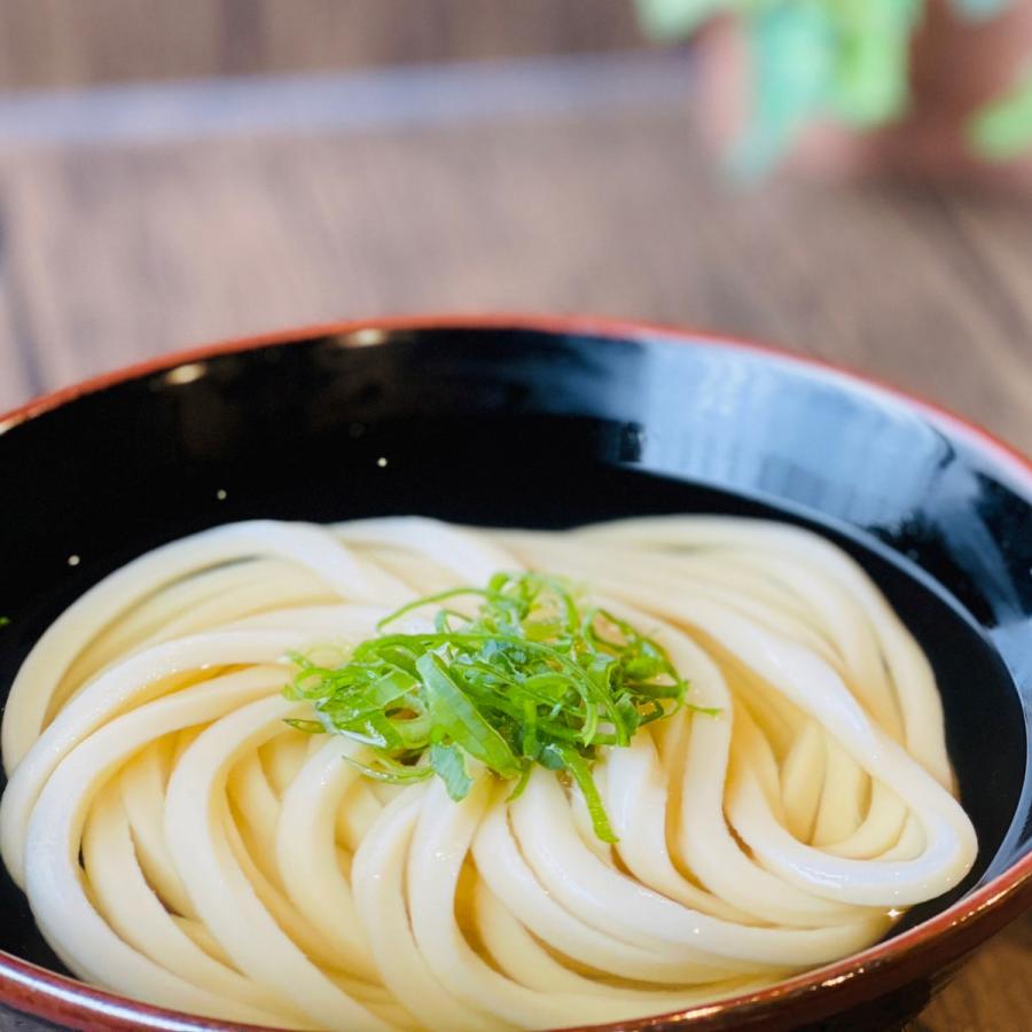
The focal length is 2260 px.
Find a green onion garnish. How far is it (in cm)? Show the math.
Pixel: (494, 690)
Opposite edges: (291, 697), (680, 677)
Size in the image = √((680 - 291)² + (697 - 677)²) = 390 px
Actual size ≈ 6.2 cm
Depth = focal length · actual size / size in the image = 2260 · 6.2 / 390 = 35.9 cm
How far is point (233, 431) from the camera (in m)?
0.430
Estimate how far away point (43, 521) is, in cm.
40.5
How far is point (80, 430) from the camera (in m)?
0.409
